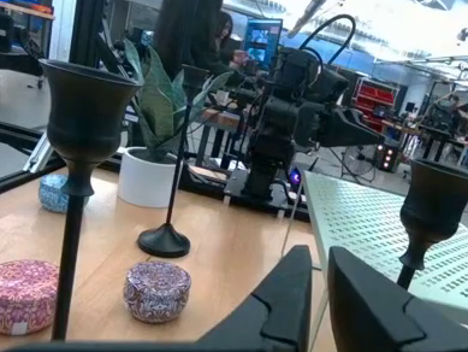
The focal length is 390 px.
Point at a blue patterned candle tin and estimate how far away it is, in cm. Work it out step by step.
Location: (53, 199)
Edge pixels: (53, 174), (53, 211)
Size in pixels = 211 - 174 = 37 px
True size ≈ 5.1 cm
Depth = focal length · true size / size in pixels = 390 · 5.1 / 37 = 53.8 cm
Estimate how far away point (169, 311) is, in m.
0.366
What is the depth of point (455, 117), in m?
5.263
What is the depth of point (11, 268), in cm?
32.5
